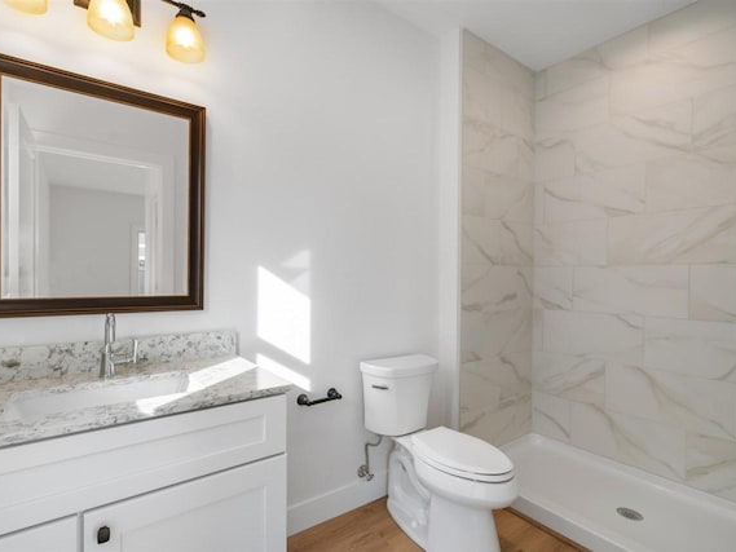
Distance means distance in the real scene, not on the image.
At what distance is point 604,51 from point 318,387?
2657 mm

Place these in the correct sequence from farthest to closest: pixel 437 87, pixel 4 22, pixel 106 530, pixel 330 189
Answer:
pixel 437 87 > pixel 330 189 > pixel 4 22 > pixel 106 530

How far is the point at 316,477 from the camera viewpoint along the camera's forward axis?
1900 mm

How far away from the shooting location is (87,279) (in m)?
1.36

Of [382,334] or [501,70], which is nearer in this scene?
[382,334]

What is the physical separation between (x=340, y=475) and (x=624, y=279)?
78.1 inches

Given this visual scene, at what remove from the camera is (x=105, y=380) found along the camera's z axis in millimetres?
1224

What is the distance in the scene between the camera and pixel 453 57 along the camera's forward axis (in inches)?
92.8

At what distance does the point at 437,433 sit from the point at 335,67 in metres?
1.86

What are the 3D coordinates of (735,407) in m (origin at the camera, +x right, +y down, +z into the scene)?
(1.82, 0.66, 2.00)

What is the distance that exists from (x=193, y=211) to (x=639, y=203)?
2.42 m

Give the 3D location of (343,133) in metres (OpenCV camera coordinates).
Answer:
(-0.13, -0.73, 2.00)

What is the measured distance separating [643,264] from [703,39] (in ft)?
3.96

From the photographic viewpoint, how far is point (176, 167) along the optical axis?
153cm

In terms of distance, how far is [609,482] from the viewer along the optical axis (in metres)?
2.30

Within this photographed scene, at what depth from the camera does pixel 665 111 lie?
2.25 m

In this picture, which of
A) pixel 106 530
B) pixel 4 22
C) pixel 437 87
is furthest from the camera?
pixel 437 87

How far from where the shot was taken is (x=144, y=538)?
3.39ft

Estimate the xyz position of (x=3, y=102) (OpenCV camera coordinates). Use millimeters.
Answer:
(-1167, -553, 1212)

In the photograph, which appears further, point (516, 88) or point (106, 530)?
point (516, 88)

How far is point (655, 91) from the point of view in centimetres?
229

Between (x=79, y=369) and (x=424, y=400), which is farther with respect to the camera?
(x=424, y=400)

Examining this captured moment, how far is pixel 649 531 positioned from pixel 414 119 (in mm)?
2410
